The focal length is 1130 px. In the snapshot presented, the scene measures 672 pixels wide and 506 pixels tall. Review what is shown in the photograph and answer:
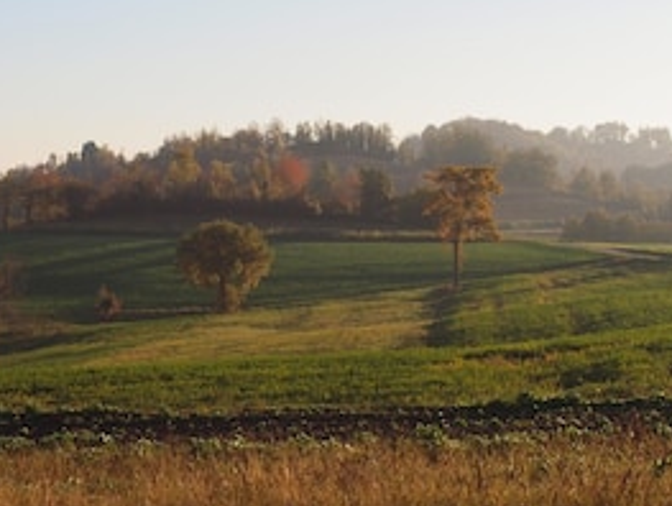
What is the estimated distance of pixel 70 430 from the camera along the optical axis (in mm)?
23746

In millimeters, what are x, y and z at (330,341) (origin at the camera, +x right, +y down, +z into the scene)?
(-273, 4099, 52120)

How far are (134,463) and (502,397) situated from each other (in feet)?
44.4

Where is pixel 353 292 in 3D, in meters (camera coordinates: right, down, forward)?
(1.15, 2.72, 76.52)

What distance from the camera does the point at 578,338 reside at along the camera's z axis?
1562 inches

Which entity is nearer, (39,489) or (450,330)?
(39,489)

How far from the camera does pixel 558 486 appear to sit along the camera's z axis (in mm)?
10718

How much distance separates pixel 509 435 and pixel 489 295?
159 ft

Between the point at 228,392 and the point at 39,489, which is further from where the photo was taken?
the point at 228,392

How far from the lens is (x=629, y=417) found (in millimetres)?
21180

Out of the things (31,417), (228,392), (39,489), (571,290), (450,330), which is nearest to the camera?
(39,489)

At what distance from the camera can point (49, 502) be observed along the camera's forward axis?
36.8 ft

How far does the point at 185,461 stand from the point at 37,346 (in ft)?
170

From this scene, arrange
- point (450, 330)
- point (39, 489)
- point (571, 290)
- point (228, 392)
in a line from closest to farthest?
point (39, 489) < point (228, 392) < point (450, 330) < point (571, 290)

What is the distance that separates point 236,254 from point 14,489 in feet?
188

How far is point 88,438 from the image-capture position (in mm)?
22089

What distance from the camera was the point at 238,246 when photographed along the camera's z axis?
69.9m

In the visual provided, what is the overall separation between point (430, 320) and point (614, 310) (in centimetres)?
1067

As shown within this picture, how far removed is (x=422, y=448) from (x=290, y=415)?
8839 millimetres

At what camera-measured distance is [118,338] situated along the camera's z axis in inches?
2332

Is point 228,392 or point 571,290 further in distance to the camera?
point 571,290

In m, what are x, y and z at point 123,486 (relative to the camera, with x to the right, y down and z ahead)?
(-2.55, 2.82, 13.30)

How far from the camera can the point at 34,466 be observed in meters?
16.1
